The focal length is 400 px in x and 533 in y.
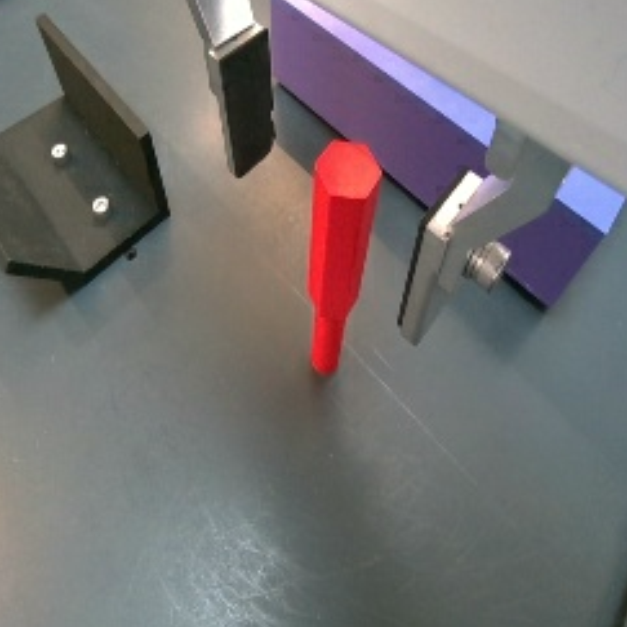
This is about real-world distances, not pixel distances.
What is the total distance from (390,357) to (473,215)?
0.121 m

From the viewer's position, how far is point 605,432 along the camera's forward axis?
20.7cm

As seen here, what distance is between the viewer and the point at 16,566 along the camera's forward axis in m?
0.167

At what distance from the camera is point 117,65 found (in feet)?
1.016

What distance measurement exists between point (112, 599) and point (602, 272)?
0.296 metres

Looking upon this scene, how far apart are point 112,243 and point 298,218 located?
0.111 m

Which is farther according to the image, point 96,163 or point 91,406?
point 96,163

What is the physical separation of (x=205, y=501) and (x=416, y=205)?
0.607 ft

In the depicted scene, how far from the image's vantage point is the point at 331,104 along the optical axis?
27.6 cm

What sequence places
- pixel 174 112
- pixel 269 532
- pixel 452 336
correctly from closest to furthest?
pixel 269 532 < pixel 452 336 < pixel 174 112

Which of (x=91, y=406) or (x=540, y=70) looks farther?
(x=91, y=406)

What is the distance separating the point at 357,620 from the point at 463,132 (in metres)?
0.186

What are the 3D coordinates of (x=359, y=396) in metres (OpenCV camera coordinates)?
(0.024, 0.032, 0.208)

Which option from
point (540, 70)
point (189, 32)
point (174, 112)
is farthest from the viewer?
point (189, 32)

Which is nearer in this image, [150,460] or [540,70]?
[540,70]

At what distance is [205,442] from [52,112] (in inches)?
8.54

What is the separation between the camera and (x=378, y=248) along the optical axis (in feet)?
0.813

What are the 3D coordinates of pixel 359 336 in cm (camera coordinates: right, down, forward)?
(2.5, 0.9, 22.2)

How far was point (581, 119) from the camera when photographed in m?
0.060

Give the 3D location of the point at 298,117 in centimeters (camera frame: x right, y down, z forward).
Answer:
(-1.1, -10.8, 29.5)

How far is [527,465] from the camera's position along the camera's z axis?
19.8 centimetres

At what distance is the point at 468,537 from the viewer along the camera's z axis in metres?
0.183

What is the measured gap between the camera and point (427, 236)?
0.371ft
